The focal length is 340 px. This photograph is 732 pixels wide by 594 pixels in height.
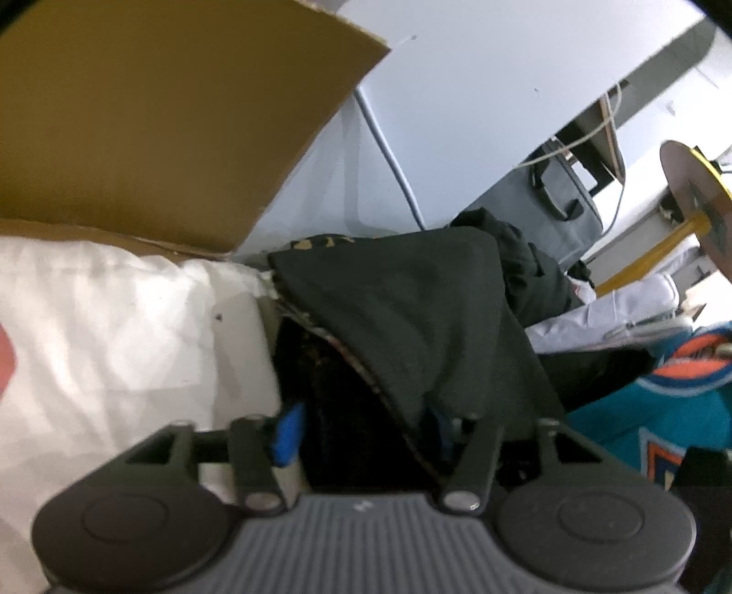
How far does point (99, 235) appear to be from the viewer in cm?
17.3

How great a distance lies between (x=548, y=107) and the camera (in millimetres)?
193

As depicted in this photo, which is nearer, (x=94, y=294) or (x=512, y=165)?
(x=94, y=294)

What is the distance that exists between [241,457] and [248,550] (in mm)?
32

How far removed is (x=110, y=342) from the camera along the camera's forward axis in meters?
0.152

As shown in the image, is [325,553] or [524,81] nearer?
[325,553]

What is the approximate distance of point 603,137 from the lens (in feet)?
1.156

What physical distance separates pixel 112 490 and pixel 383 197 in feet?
0.838

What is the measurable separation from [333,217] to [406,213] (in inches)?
2.36

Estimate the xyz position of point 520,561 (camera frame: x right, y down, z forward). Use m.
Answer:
(0.025, 0.039, 0.041)

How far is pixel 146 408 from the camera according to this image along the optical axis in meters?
0.150

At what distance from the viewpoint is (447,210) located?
28.0cm

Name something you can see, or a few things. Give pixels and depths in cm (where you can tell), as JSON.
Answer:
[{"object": "teal jersey", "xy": [664, 402]}, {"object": "white garment", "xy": [609, 311], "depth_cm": 28.4}, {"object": "grey bag", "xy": [558, 215]}, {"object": "brown cardboard box", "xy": [160, 114]}, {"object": "black garment", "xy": [412, 320]}]

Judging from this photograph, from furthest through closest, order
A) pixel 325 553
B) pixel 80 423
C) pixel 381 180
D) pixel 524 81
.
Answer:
pixel 381 180 > pixel 524 81 > pixel 80 423 > pixel 325 553

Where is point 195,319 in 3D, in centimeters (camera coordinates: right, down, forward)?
(-10.3, -0.3, 19.0)

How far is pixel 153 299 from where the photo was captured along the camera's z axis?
0.178m

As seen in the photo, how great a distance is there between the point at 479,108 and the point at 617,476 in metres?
0.231

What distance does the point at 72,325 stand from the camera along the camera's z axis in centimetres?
13.9
